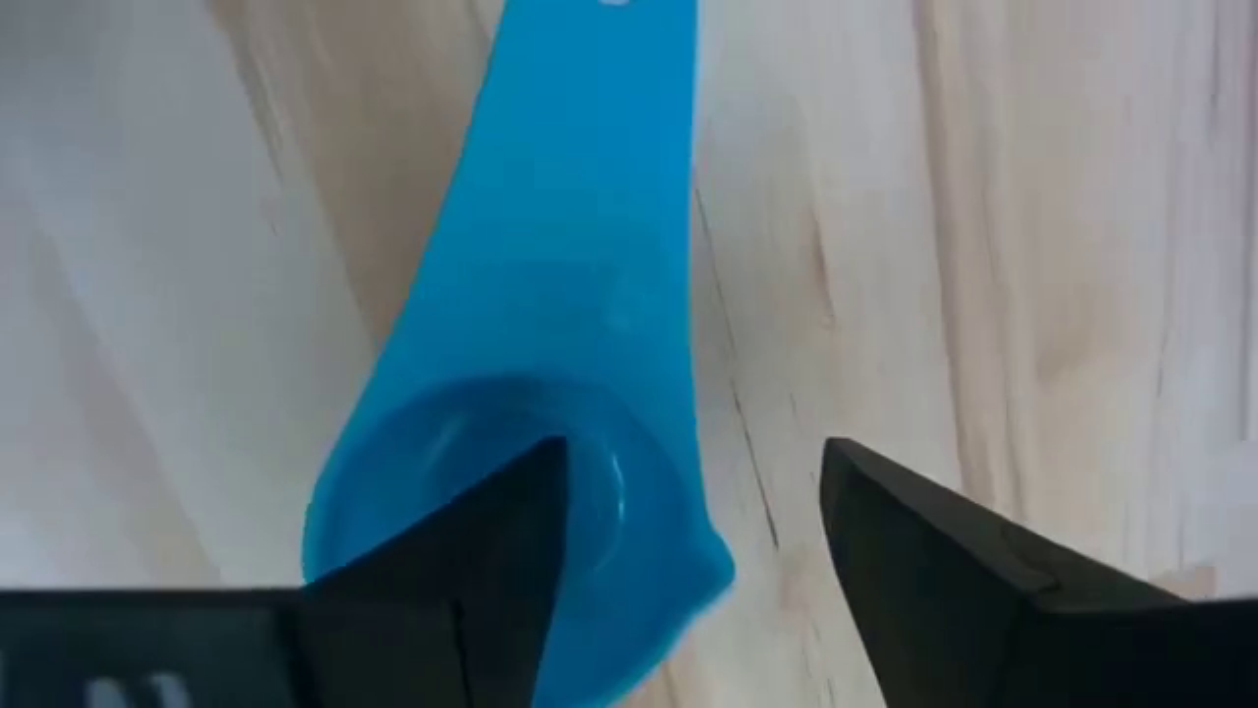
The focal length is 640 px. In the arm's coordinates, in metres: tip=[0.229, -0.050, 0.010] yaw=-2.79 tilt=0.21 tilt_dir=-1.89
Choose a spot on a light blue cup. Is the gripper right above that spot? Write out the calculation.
Light blue cup: pixel (531, 374)
Going straight down, the gripper lands at: (695, 467)
Gap right in the image: about -0.027 m
Gap up in the image: about 0.019 m
Image right, in the arm's axes = (cos(yaw), sin(yaw)) = (cos(-2.79), sin(-2.79)) = (-0.939, -0.344)
Image up, in the arm's axes = (-sin(yaw), cos(yaw)) = (0.344, -0.939)
Move = gap right * image right + gap up * image up = -0.027 * (-0.939, -0.344) + 0.019 * (0.344, -0.939) = (0.032, -0.009) m
Target = tip + move = (0.229, -0.050) + (0.032, -0.009) = (0.261, -0.059) m
Distance to move = sqrt(0.032^2 + (-0.009)^2) = 0.033 m
Lined up (within 0.02 m)? 0.033 >= 0.02, so no
